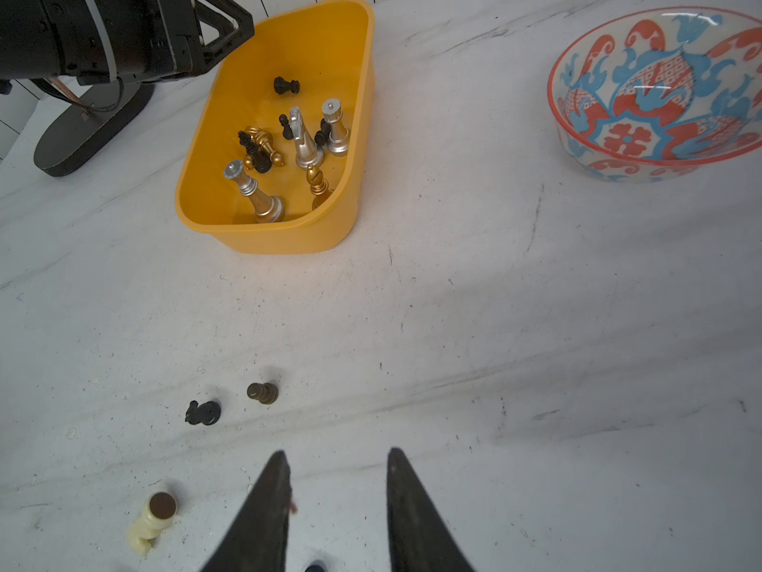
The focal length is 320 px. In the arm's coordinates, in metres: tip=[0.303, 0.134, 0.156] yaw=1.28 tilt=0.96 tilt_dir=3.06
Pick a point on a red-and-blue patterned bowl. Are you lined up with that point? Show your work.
Red-and-blue patterned bowl: at (676, 88)
Going straight down, the gripper lands at: (396, 463)
Gap right in the picture ≈ 0.216 m
Gap up in the picture ≈ 0.219 m
Picture right, in the arm's axes = (cos(yaw), sin(yaw)) = (cos(1.28), sin(1.28)) = (0.287, 0.958)
Picture up, in the arm's axes = (-sin(yaw), cos(yaw)) = (-0.958, 0.287)
Move = gap right × picture right + gap up × picture up = 0.216 × (0.287, 0.958) + 0.219 × (-0.958, 0.287) = (-0.148, 0.270) m
Target = tip + move = (0.303, 0.134) + (-0.148, 0.270) = (0.155, 0.404) m
Distance to move = √((-0.148)² + 0.270²) = 0.308 m
Lined up (within 0.02 m)? 0.308 ≥ 0.02, so no
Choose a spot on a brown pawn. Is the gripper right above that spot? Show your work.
Brown pawn: at (263, 392)
Going straight down, the gripper lands at: (396, 463)
Gap right in the picture ≈ -0.094 m
Gap up in the picture ≈ 0.044 m
Picture right, in the arm's axes = (cos(yaw), sin(yaw)) = (cos(1.28), sin(1.28)) = (0.287, 0.958)
Picture up, in the arm's axes = (-sin(yaw), cos(yaw)) = (-0.958, 0.287)
Move = gap right × picture right + gap up × picture up = -0.094 × (0.287, 0.958) + 0.044 × (-0.958, 0.287) = (-0.069, -0.077) m
Target = tip + move = (0.303, 0.134) + (-0.069, -0.077) = (0.234, 0.057) m
Distance to move = √((-0.069)² + (-0.077)²) = 0.103 m
Lined up (within 0.02 m)? 0.103 ≥ 0.02, so no
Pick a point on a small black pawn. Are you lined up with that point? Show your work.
Small black pawn: at (203, 413)
Going straight down, the gripper lands at: (396, 463)
Gap right in the picture ≈ -0.149 m
Gap up in the picture ≈ 0.032 m
Picture right, in the arm's axes = (cos(yaw), sin(yaw)) = (cos(1.28), sin(1.28)) = (0.287, 0.958)
Picture up, in the arm's axes = (-sin(yaw), cos(yaw)) = (-0.958, 0.287)
Move = gap right × picture right + gap up × picture up = -0.149 × (0.287, 0.958) + 0.032 × (-0.958, 0.287) = (-0.073, -0.134) m
Target = tip + move = (0.303, 0.134) + (-0.073, -0.134) = (0.230, 0.000) m
Distance to move = √((-0.073)² + (-0.134)²) = 0.153 m
Lined up (within 0.02 m)? 0.153 ≥ 0.02, so no
